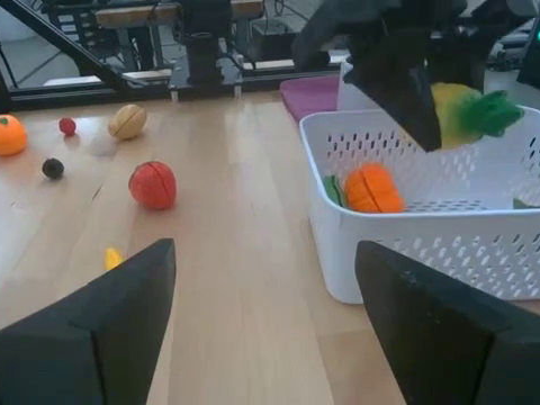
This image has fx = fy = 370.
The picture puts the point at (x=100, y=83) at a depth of 24.5 inches.
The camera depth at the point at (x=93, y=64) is 22.9 inches.
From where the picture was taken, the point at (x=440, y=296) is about 3.0 inches away.
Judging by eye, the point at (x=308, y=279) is 11.2 inches from the camera.
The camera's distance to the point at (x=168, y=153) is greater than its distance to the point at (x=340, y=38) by 8.7 inches.
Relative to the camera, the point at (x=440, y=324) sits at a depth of 3.0 inches.
